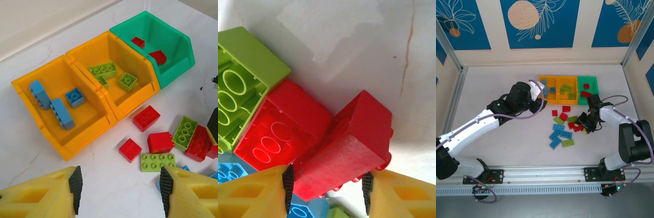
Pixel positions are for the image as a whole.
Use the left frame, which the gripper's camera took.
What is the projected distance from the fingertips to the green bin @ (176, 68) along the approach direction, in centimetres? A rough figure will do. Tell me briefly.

Along the tool axis, the green bin @ (176, 68) sits beyond the tool tip by 33 centimetres.

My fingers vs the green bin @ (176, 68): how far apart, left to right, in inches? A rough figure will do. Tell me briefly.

Taken left-right from the claw, the green bin @ (176, 68) is located 5 inches right.

